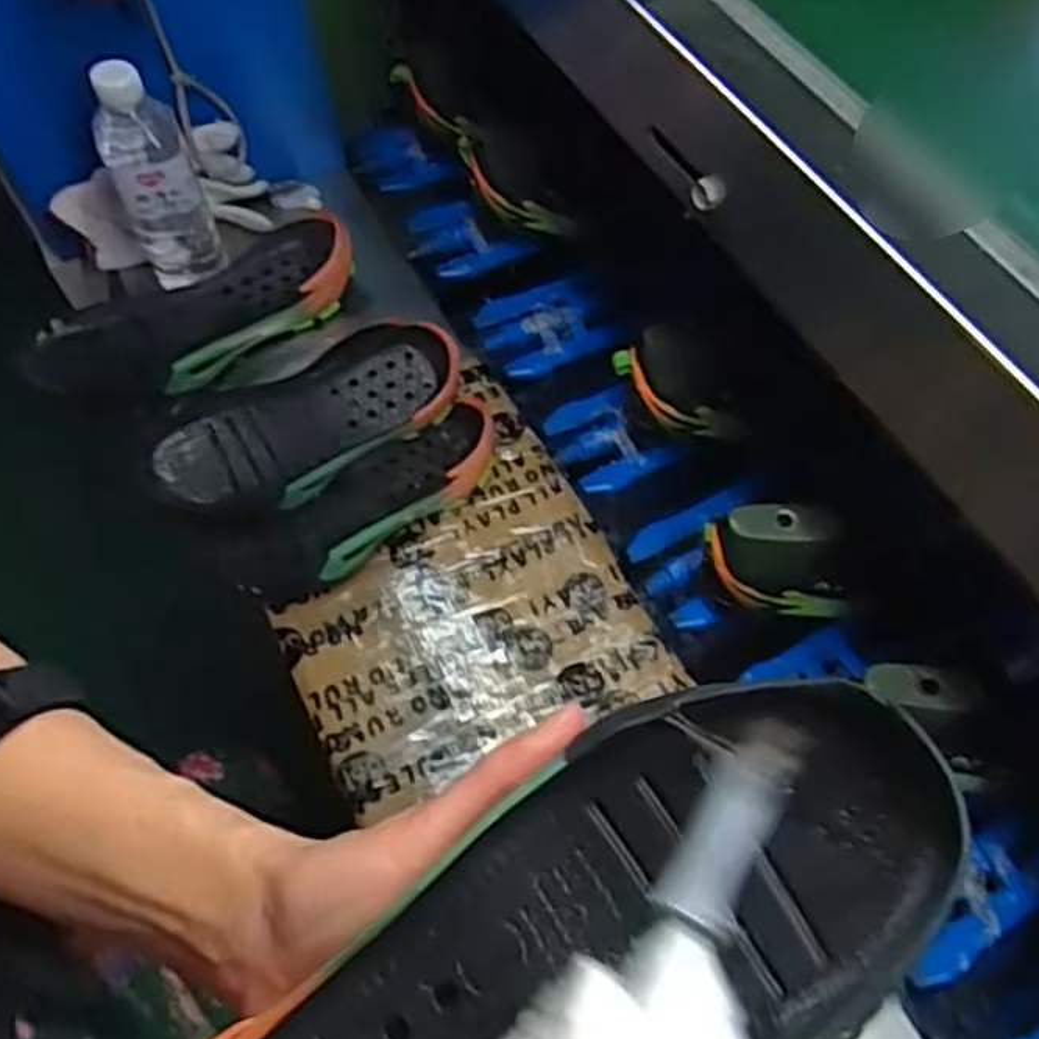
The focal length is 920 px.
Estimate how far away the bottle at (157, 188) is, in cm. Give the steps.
Edge pixels: (104, 59), (199, 282)
True size ≈ 19.8 cm
Apparent size = √((199 − 104)² + (282 − 59)²) = 242 px
Distance from the camera = focal length × true size ÷ apparent size = 920 × 19.8 ÷ 242 = 75.3 cm
